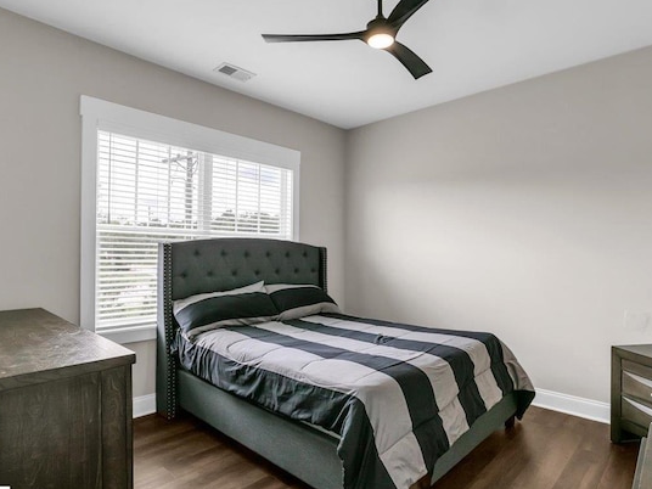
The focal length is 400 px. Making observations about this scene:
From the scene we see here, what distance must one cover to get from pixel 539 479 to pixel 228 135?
11.0 feet

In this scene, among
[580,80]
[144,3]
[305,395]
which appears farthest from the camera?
[580,80]

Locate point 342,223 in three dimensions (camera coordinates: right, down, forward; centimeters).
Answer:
(20, -25, 472)

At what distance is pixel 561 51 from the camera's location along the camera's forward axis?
281cm

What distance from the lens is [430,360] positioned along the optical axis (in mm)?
2098

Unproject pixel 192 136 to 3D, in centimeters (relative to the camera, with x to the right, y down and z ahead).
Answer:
(-110, -89, 332)

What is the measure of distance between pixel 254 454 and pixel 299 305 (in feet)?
4.07

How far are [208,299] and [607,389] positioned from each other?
3025 mm

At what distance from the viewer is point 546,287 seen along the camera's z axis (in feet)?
10.4

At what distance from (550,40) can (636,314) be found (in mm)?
2014

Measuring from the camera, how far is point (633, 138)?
2.78m

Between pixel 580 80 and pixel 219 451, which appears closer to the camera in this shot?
pixel 219 451

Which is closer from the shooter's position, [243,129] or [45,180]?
[45,180]

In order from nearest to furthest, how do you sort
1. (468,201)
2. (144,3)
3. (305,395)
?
(305,395) < (144,3) < (468,201)

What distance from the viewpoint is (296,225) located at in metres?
4.17

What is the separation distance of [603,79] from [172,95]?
131 inches

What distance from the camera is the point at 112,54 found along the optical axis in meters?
2.89

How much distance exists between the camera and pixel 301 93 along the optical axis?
12.0ft

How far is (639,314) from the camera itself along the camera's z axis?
273 cm

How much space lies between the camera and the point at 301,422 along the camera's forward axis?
1.96 metres

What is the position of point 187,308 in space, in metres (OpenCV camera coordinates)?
(-0.99, 0.46, 2.89)

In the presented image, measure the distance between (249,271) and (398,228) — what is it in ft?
5.36
